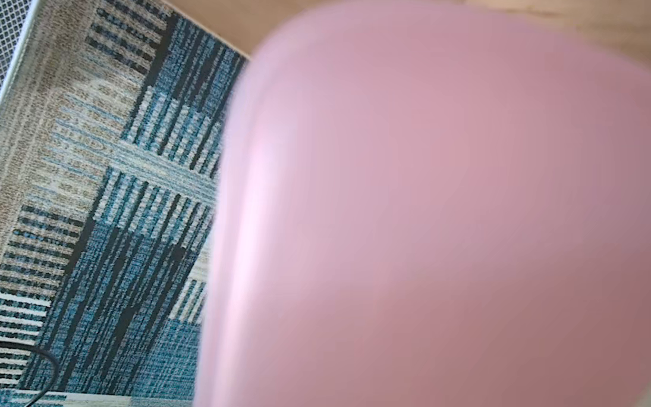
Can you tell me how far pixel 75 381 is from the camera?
23.59 inches

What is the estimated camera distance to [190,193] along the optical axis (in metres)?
0.576

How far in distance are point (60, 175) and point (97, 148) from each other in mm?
49

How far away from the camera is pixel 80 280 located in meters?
0.556

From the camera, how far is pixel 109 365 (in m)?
0.613

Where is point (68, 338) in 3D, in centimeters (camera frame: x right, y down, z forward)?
(-35.0, 17.5, 57.4)

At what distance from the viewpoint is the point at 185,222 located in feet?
1.927

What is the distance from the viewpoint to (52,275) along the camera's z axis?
1.767 feet

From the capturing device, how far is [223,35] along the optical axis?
0.414 feet

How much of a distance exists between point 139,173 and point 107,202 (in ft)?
0.169

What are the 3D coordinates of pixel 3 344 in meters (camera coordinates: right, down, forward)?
(-0.407, 0.171, 0.541)

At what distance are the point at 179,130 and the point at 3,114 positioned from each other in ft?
0.549

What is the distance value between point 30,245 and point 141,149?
0.549ft

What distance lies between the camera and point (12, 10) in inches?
14.96

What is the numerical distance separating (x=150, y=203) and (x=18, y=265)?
0.161 meters

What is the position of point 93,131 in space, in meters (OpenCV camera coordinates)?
(-0.263, -0.073, 0.505)

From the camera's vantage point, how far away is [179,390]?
68.1 cm
